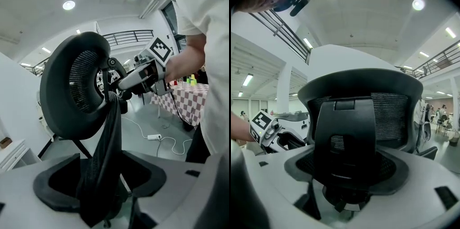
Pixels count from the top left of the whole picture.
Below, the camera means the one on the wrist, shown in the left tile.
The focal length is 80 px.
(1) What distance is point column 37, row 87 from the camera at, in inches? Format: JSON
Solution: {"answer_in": 66.1}
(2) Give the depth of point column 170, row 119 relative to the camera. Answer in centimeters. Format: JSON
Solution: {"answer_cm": 161.6}
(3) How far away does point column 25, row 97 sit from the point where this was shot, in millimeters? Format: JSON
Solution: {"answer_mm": 1186}
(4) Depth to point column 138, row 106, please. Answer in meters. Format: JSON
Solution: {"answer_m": 2.601}
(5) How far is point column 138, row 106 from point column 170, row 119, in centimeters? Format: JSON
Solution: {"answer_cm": 112.4}
